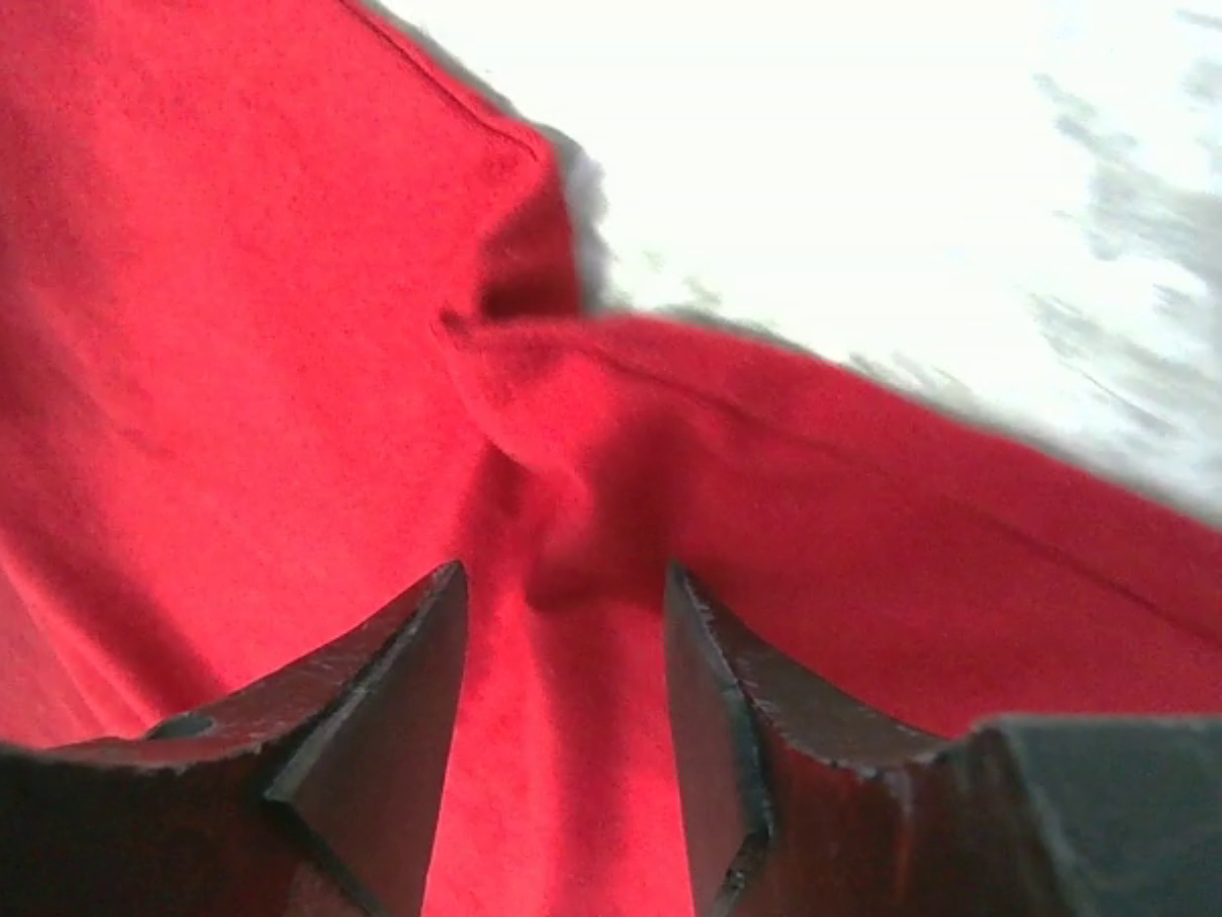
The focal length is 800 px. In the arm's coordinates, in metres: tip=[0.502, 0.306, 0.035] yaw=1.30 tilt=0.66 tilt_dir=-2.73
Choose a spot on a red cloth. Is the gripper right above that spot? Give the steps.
Red cloth: pixel (266, 363)
Going straight down, the gripper lands at: (569, 573)
Gap right in the image: about -0.076 m
Gap up in the image: about 0.033 m
Image right, in the arm's axes = (cos(yaw), sin(yaw)) = (cos(1.30), sin(1.30)) = (0.267, 0.964)
Image up, in the arm's axes = (-sin(yaw), cos(yaw)) = (-0.964, 0.267)
Move = gap right * image right + gap up * image up = -0.076 * (0.267, 0.964) + 0.033 * (-0.964, 0.267) = (-0.052, -0.064) m
Goal = tip + move = (0.502, 0.306) + (-0.052, -0.064) = (0.450, 0.242) m
Length of the move = sqrt((-0.052)^2 + (-0.064)^2) = 0.082 m
Lined up (within 0.02 m)? 0.082 >= 0.02, so no
